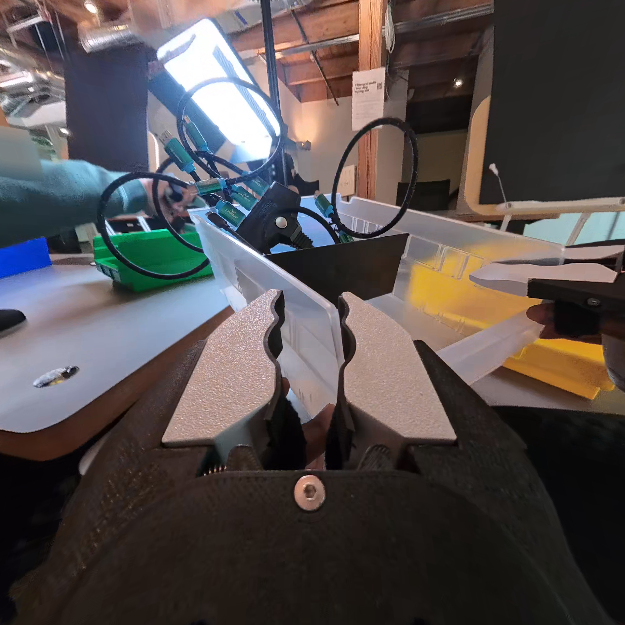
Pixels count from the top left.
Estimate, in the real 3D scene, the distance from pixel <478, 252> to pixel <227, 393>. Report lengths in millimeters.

258 mm.

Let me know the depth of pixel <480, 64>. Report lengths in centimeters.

470.7 cm.

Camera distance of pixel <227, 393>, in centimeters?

7.4 cm.

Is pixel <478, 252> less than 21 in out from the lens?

Yes.

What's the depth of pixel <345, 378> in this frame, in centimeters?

7.9 cm.

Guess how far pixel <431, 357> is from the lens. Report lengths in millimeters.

85 mm.

